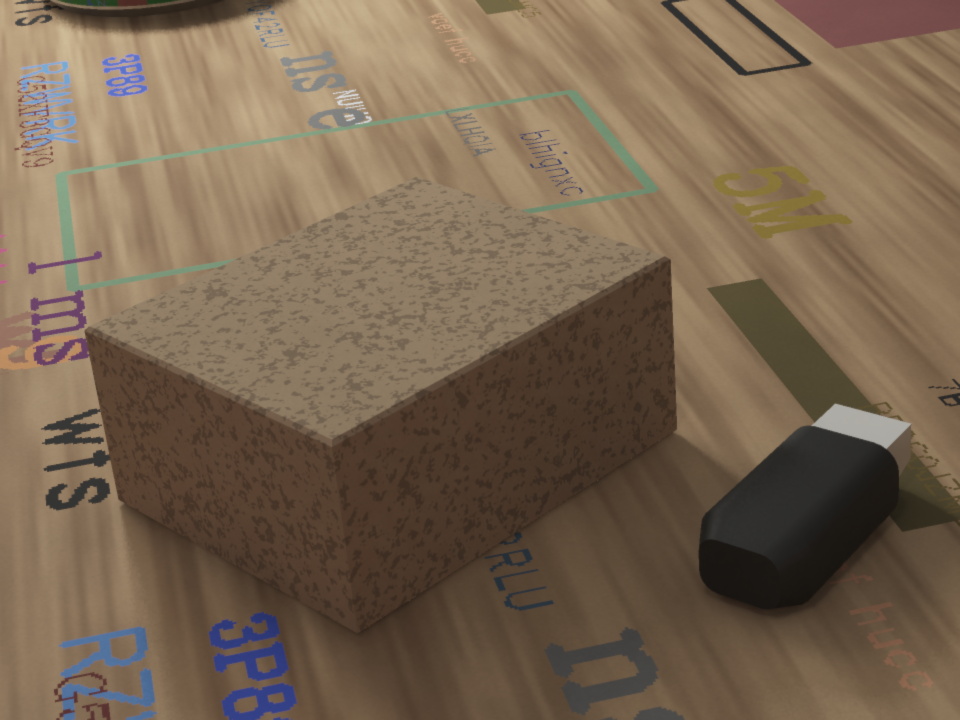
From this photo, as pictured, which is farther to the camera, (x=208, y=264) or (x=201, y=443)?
(x=208, y=264)

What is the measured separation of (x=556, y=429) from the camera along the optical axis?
0.357 m

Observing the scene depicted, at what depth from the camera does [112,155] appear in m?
0.546

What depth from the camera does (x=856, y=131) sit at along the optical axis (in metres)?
0.517

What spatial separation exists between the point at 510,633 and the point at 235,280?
0.092 meters

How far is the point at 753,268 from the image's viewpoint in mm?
448

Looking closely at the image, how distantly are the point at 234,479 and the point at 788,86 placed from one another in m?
0.266

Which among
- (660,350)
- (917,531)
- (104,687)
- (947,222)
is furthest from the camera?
(947,222)

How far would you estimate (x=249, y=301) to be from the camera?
36.4 centimetres

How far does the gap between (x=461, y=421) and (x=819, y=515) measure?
0.064 meters

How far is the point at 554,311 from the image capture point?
35.0 cm

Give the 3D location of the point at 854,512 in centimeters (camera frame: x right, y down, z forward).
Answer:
(6.5, 2.7, 33.4)

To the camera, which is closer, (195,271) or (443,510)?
(443,510)

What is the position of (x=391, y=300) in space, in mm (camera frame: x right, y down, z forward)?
(-17, -11, 360)

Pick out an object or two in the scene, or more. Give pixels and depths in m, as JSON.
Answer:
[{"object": "plug", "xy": [804, 509], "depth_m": 0.329}]

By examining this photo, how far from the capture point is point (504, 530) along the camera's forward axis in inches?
13.95

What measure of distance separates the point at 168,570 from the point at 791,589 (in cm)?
11.5

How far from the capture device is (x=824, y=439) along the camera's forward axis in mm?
349
